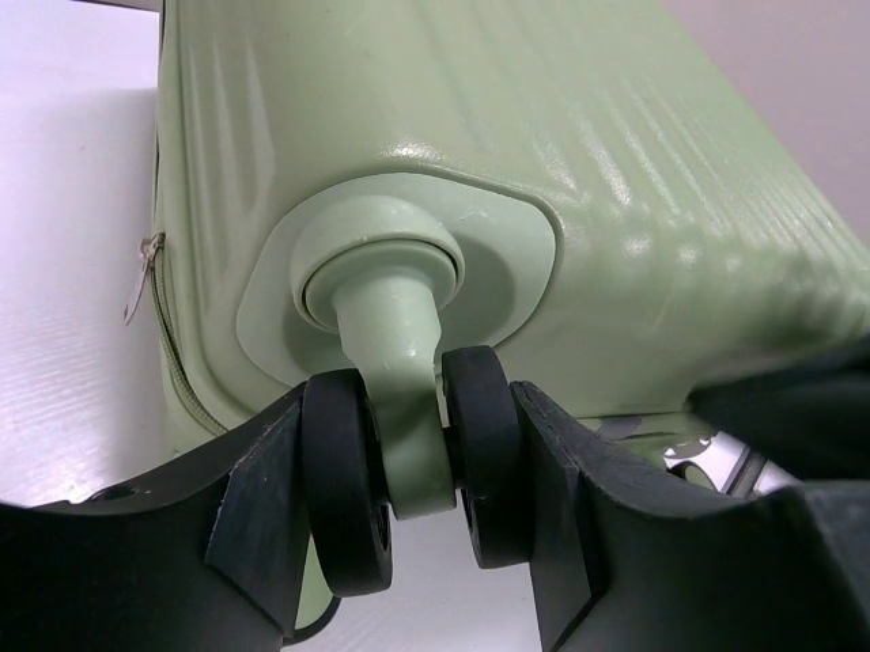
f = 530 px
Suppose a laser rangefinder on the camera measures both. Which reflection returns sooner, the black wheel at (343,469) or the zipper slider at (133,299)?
The black wheel.

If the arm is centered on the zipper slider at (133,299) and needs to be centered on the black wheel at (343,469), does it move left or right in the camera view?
Right.

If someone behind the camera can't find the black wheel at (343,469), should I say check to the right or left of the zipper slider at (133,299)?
Right.

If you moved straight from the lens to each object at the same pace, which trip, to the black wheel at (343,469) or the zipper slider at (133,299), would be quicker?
The black wheel.

